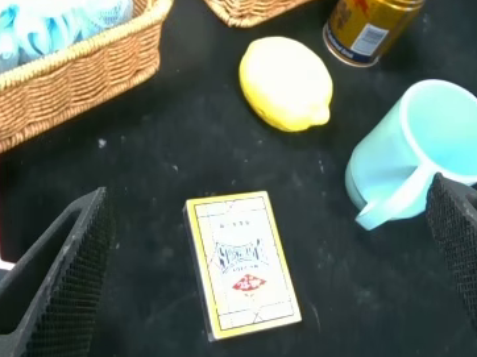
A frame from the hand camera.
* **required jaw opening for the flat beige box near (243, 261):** 6 cm
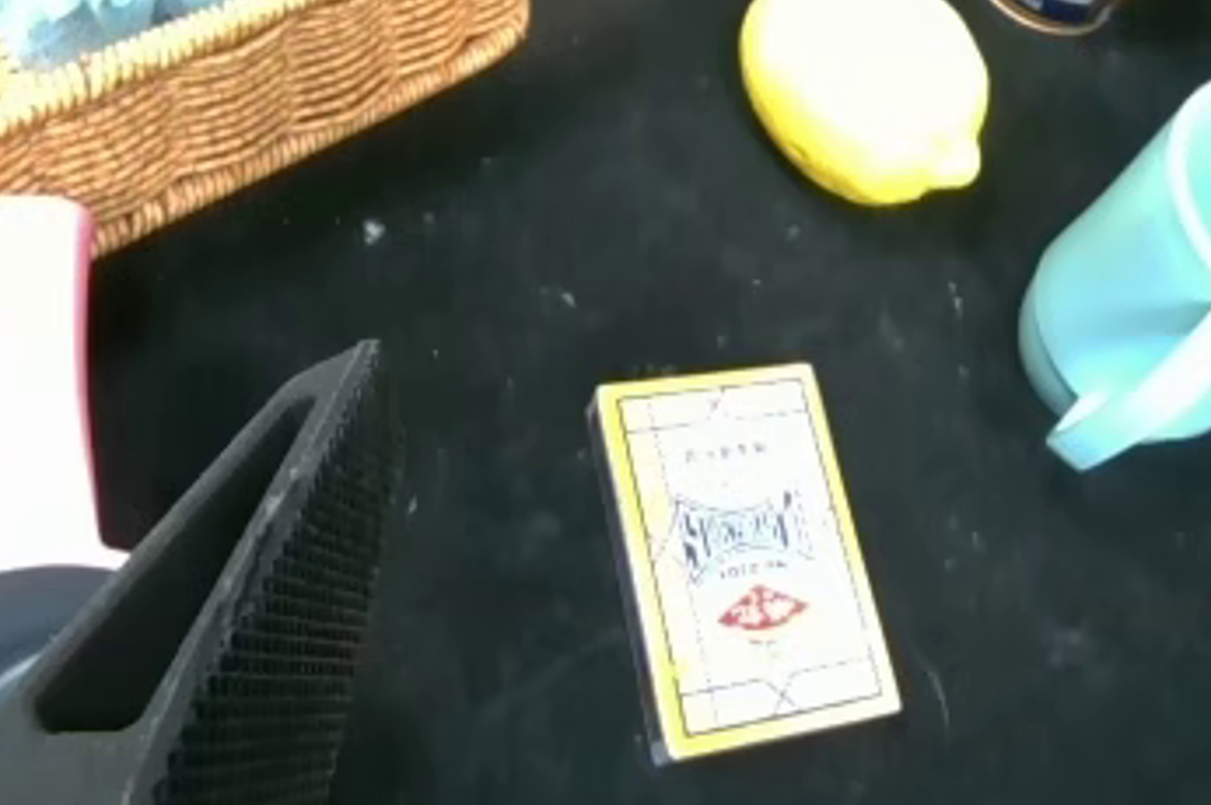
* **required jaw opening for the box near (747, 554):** 6 cm
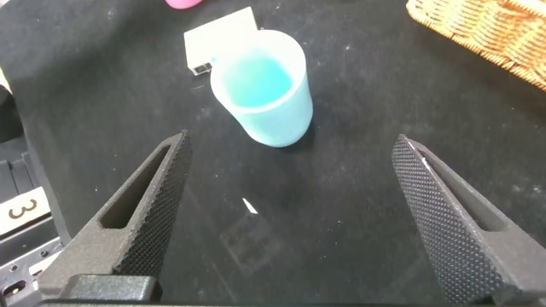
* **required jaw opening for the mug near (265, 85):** 7 cm
